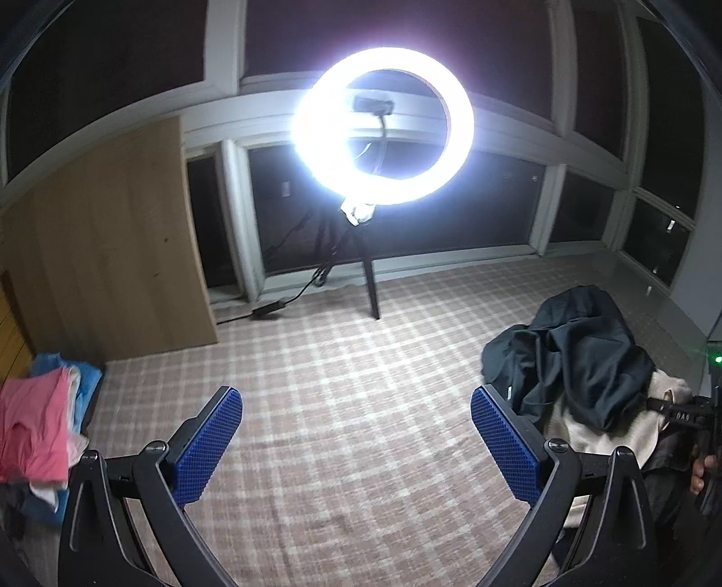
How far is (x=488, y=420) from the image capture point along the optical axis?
0.291ft

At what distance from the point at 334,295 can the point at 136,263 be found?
0.389 meters

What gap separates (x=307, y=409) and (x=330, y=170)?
341mm

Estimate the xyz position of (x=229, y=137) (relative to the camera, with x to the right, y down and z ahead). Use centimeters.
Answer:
(-20.6, -27.2, 35.4)

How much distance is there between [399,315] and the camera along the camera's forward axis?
1.698 feet

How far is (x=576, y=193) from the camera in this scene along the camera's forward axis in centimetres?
71.0

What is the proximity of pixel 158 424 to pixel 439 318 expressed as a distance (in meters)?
0.523

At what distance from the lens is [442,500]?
258mm

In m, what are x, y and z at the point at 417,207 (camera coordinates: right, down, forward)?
(0.140, -0.226, 0.601)

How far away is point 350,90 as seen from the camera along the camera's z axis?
0.345 meters

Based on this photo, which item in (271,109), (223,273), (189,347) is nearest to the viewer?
(271,109)

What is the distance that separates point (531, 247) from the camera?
31.01 inches

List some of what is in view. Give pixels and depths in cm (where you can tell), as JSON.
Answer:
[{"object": "checked cover", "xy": [351, 361], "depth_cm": 42.9}, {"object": "wooden cabinet", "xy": [104, 253]}, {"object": "cream knit sweater", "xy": [600, 438]}, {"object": "bright ring light", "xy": [384, 126]}, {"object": "dark green garment", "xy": [572, 356], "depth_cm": 29.6}]

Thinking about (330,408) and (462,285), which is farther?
(462,285)

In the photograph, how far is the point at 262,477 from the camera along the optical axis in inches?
10.65

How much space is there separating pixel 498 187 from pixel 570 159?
31.5 centimetres

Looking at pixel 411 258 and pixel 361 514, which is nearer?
pixel 361 514

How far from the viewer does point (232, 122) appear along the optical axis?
13.38 inches
